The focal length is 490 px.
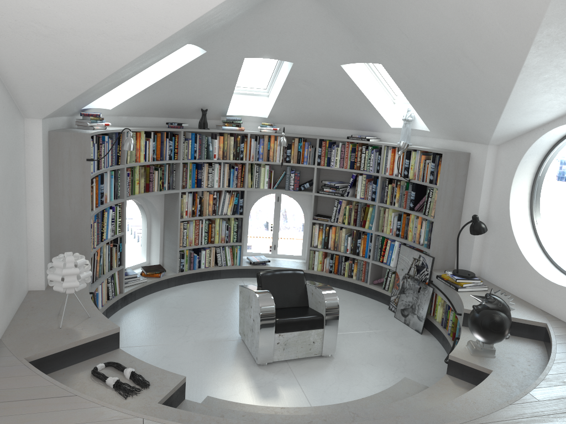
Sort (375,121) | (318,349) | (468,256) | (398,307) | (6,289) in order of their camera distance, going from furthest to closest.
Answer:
(375,121), (398,307), (468,256), (318,349), (6,289)

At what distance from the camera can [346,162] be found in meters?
6.51

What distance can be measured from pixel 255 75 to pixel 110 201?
14756 millimetres

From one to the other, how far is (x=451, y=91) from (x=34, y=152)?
12.2 feet

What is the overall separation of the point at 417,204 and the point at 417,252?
1.97 ft

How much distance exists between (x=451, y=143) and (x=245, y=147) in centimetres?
264

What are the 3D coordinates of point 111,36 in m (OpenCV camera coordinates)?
(-0.99, -0.93, 2.83)

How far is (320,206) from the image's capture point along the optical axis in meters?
7.03

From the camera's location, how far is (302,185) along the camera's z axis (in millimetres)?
6770

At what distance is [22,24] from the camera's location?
2.68m

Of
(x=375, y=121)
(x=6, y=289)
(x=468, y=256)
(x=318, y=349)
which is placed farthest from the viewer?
(x=375, y=121)

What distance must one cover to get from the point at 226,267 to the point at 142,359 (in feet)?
7.73

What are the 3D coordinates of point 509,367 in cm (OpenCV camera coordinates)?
(178, 134, 385)

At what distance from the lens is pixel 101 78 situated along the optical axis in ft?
11.0

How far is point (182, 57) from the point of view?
5136mm

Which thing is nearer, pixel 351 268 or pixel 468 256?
pixel 468 256

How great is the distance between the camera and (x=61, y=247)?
450 cm

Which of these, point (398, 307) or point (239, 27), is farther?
point (398, 307)

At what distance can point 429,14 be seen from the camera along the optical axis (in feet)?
11.8

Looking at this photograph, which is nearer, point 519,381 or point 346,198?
point 519,381

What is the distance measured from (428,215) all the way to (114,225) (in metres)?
3.54

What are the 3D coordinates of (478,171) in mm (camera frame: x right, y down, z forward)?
(2144, -284, 5361)

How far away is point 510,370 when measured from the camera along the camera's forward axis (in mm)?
3808
